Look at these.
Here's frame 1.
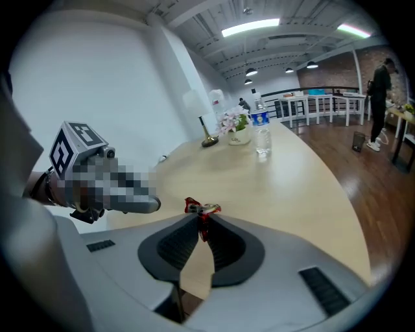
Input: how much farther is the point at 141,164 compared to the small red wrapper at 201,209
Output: My estimate is 23.2in.
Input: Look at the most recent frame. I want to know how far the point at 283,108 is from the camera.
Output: The camera is 89.6in from the point at 283,108.
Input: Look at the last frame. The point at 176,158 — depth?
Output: 28.1in from the camera.
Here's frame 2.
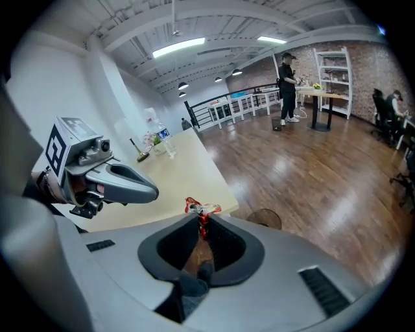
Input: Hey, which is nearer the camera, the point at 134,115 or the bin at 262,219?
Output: The nearer one is the bin at 262,219.
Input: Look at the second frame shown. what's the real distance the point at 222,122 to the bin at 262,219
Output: That's roughly 140.9in.
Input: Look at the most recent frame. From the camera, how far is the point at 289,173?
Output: The point at 289,173 sits about 37.2in away.
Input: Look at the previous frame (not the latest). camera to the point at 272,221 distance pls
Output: 6.1in or so.
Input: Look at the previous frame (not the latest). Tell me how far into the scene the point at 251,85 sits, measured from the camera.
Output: I'd estimate 157.3in.
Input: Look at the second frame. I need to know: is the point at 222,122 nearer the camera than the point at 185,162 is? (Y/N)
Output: N
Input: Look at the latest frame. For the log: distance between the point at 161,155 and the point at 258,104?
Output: ~181.0in
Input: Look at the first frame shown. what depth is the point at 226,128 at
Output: It's 16.7in away.
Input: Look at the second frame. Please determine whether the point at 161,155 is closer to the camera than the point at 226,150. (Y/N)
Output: Y
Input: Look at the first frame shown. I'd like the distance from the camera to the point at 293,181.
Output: The camera is 7.8in from the point at 293,181.
